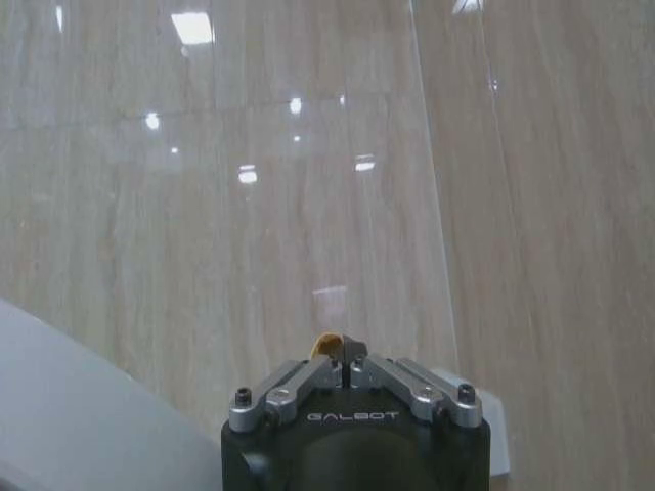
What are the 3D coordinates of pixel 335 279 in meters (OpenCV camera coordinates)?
(0.011, 0.050, 0.716)

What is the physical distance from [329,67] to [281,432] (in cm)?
76.3

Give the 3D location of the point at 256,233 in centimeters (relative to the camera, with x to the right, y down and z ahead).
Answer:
(-16.0, -2.5, 71.8)

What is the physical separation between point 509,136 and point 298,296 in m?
0.446

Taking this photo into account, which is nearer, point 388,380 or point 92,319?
point 388,380

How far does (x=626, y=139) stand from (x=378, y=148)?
0.496 meters

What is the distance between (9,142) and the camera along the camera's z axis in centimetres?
70.4

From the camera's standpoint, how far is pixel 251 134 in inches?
29.46

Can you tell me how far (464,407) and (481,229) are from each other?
0.510m

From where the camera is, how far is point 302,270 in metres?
0.714

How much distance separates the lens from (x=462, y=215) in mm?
646

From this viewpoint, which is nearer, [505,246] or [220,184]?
[505,246]

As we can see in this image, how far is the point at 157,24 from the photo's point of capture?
766mm

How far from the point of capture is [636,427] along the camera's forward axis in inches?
12.59

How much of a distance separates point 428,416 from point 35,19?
1.046m

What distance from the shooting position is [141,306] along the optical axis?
2.200 ft

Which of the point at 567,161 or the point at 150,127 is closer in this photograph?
the point at 567,161

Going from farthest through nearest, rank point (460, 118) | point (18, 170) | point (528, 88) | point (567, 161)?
point (18, 170)
point (460, 118)
point (528, 88)
point (567, 161)

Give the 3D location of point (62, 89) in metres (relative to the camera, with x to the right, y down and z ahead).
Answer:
(-0.598, -0.266, 0.729)

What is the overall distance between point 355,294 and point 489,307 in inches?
10.43

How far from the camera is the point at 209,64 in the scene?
76.2 cm

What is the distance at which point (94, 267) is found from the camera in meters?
0.676

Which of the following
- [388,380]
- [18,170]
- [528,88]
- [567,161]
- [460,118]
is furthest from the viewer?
[18,170]
